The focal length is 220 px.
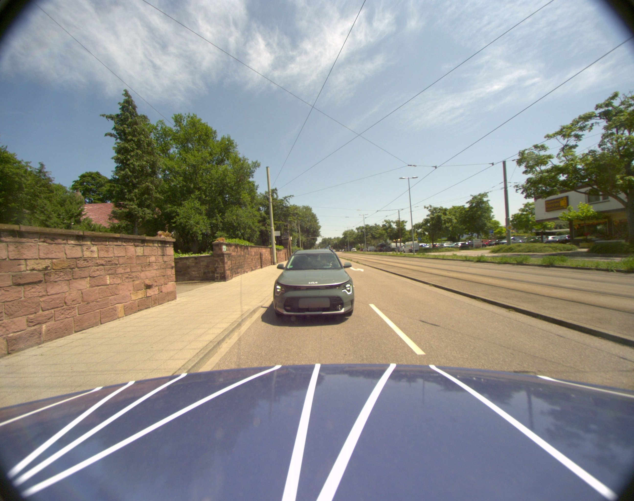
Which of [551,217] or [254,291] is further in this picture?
[551,217]

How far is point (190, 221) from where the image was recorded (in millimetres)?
22011

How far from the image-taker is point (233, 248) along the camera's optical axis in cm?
1321

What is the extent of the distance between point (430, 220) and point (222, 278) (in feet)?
128

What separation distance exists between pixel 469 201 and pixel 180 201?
4608cm

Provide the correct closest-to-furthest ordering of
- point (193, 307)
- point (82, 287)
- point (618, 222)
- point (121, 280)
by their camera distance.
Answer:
point (82, 287) < point (121, 280) < point (193, 307) < point (618, 222)

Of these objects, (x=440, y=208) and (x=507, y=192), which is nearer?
(x=507, y=192)

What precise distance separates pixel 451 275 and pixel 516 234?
64.6 metres

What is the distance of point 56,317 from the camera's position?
394cm

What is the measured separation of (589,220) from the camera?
75.1 feet

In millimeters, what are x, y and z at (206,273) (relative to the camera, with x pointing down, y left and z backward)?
(1074, 5987, -11959)

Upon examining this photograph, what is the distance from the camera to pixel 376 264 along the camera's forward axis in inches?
847

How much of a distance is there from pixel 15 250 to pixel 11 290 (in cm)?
61

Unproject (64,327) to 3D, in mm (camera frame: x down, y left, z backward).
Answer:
(1345, 4604, -4045)

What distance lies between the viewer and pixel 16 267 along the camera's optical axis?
3448 millimetres

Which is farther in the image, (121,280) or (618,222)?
(618,222)

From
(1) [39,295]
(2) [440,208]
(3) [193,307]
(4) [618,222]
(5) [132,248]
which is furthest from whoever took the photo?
(2) [440,208]

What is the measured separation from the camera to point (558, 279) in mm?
8604

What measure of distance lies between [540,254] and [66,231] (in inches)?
1633

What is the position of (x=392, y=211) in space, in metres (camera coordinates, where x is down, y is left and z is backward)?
(-4.62, -8.24, -24.62)

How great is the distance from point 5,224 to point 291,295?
40.5 m

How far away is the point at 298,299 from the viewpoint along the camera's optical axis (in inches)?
174

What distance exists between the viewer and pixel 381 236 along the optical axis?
73234mm
